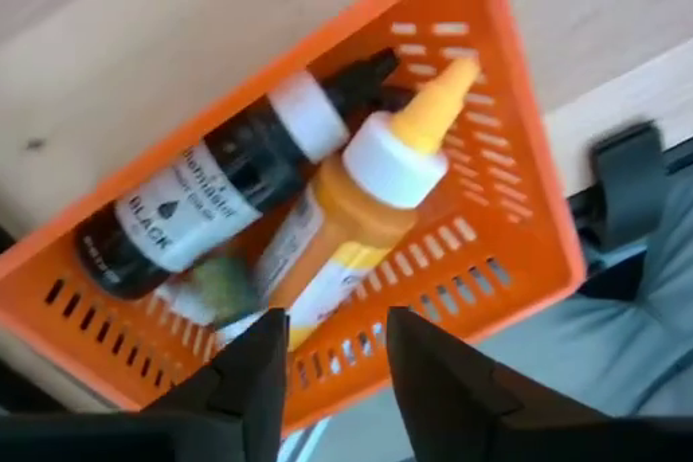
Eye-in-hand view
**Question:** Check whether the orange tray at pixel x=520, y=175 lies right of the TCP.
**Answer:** yep

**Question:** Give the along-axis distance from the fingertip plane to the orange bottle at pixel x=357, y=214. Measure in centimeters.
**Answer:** I'd say 2.6 cm.

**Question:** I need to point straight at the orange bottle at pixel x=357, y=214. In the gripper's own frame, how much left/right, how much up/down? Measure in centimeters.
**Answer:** It's 0.8 cm to the right and 2.1 cm up in the gripper's frame.

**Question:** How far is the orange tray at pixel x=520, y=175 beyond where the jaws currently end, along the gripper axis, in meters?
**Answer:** 0.032 m from the fingertips.

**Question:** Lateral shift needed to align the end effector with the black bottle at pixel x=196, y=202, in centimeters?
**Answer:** From here, 4.1 cm to the left.

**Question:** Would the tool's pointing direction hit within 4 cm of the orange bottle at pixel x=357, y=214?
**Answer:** yep

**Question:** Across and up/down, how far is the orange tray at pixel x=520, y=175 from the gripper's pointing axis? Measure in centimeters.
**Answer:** Aligning the claw with the orange tray at pixel x=520, y=175 in gripper coordinates takes 5.7 cm to the right and 3.1 cm up.

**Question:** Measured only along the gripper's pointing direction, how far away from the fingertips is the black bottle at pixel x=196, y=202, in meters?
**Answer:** The black bottle at pixel x=196, y=202: 0.038 m.

